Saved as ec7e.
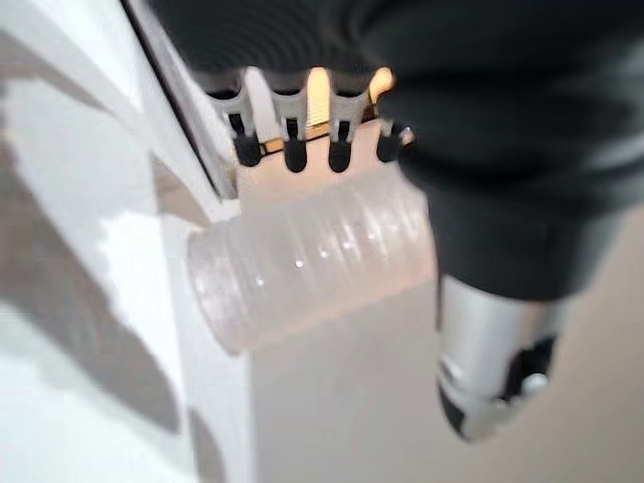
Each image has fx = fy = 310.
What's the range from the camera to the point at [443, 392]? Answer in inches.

~3.0 inches

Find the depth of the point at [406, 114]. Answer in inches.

~2.2 inches

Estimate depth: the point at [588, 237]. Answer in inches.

~2.0 inches

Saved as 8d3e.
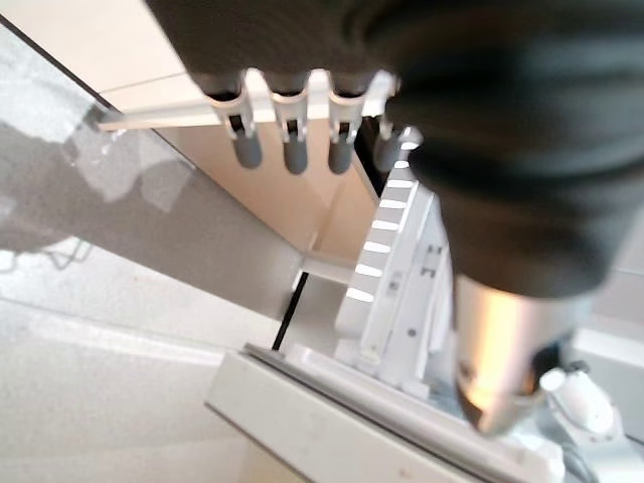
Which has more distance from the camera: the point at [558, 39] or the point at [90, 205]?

The point at [90, 205]

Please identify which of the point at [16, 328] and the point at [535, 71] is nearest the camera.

The point at [535, 71]

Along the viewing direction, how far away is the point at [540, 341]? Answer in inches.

~3.3 inches

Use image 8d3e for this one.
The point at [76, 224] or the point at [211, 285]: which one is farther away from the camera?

The point at [211, 285]

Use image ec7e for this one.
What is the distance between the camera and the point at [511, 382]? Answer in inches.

~2.6 inches

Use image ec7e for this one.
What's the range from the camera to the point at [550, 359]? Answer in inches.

~2.6 inches

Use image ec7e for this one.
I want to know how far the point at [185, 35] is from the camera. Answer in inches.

~2.7 inches

